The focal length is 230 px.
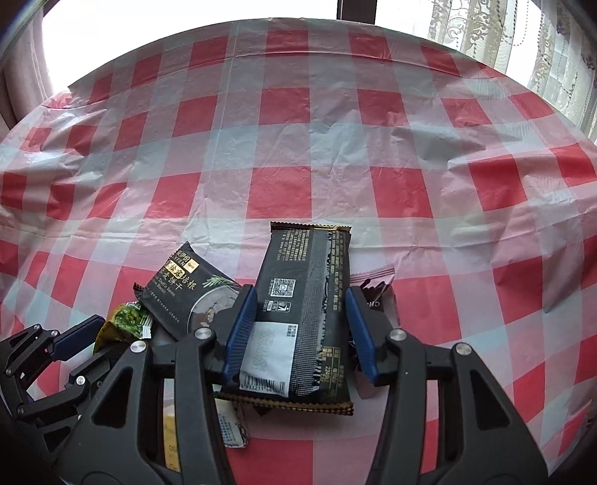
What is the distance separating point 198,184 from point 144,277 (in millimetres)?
105

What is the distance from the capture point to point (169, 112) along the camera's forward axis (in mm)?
235

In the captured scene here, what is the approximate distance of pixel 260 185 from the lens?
0.205m

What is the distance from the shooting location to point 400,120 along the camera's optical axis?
221 mm

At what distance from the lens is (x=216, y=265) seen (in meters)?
0.165

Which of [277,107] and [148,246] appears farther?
[277,107]

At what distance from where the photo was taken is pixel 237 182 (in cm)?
20.8

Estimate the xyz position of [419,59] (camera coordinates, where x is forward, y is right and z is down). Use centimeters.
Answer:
(22.5, 16.7, -24.4)

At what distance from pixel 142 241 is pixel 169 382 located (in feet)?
0.417

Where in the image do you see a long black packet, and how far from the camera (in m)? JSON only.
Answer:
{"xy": [310, 260], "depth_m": 0.136}

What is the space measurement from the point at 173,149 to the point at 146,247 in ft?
0.409

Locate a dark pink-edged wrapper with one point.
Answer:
(377, 284)

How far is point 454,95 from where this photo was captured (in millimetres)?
213

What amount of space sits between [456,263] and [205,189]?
0.240m

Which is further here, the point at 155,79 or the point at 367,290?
the point at 155,79

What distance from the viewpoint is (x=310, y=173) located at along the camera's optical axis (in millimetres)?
208

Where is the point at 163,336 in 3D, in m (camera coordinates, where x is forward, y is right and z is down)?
(0.127, -0.096, 0.073)

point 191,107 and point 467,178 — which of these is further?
point 191,107

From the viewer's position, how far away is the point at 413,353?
6.4cm
